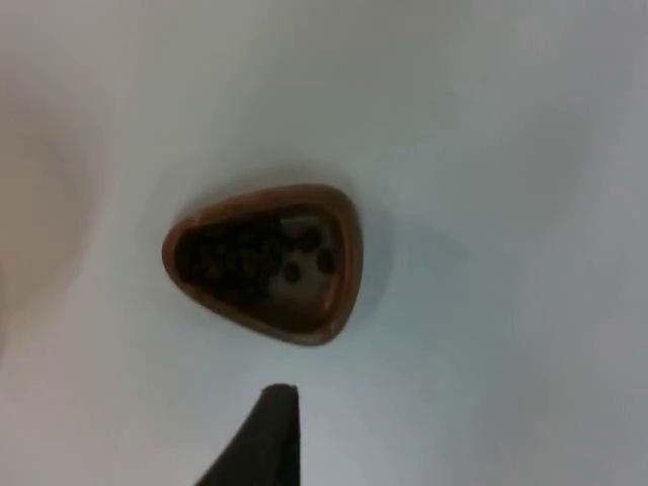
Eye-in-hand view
Input: From where this photo was taken, how far away is the spot at <424, 244>, in inches?
Output: 12.3 in
Input: What is the Euclidean distance between the spot at <424, 244> and the cup seen at <268, 263>, in inches?
Output: 3.1 in
Input: What's the z-distance of the cup seen at <268, 263> from the camera, in inches?
Output: 12.1 in
Input: Say the depth of the spot at <61, 196>. [inches]
Output: 12.2 in
Input: How far is the spot at <441, 315> from where the picture was taken, in inches?
Output: 12.4 in
Input: Depth to the spot at <226, 229>, please. [inches]
Output: 11.9 in
